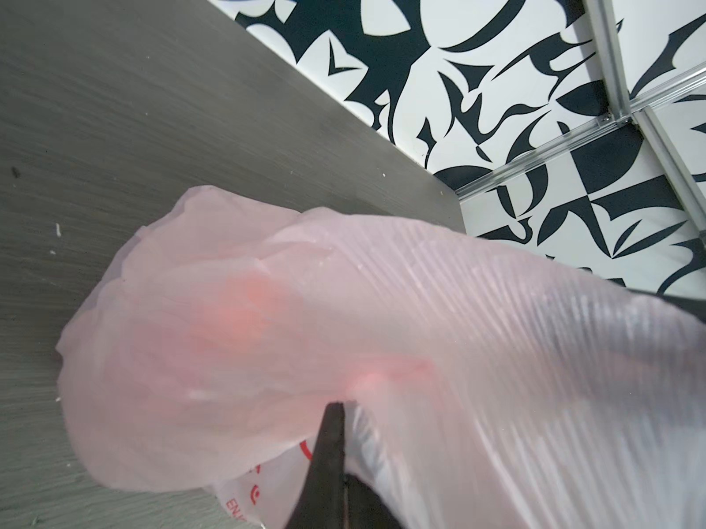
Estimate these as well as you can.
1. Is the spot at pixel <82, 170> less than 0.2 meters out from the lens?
no
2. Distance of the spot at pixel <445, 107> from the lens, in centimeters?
69.0 centimeters
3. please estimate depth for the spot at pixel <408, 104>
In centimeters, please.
66.5 centimeters
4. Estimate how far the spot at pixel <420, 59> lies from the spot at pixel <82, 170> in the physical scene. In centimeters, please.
58.1 centimeters
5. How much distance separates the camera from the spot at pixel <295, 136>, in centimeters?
46.6 centimeters
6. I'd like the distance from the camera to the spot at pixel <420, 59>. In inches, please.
22.7 inches
